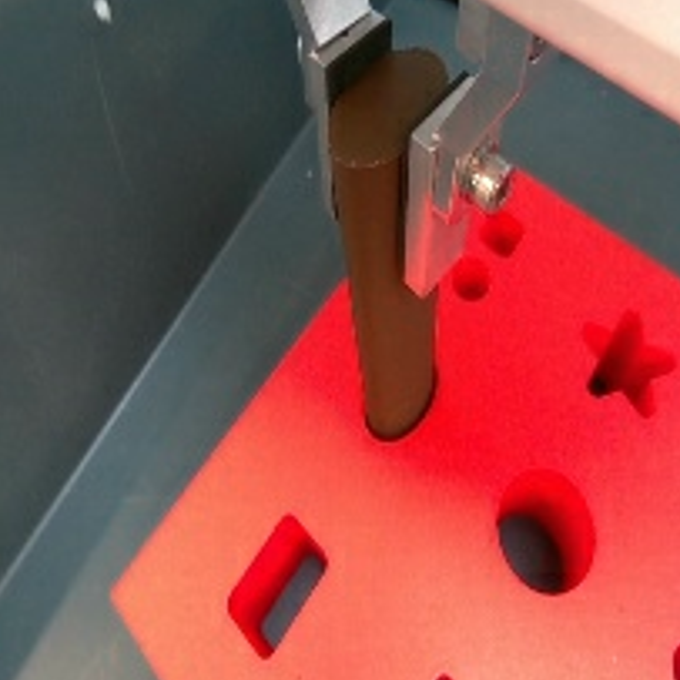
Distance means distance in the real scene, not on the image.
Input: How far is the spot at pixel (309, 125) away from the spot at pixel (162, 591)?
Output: That's roughly 243 millimetres.
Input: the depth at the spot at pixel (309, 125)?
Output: It's about 356 millimetres away.
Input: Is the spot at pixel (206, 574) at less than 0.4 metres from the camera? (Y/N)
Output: Y
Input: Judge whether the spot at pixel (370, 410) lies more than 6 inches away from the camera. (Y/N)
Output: Y
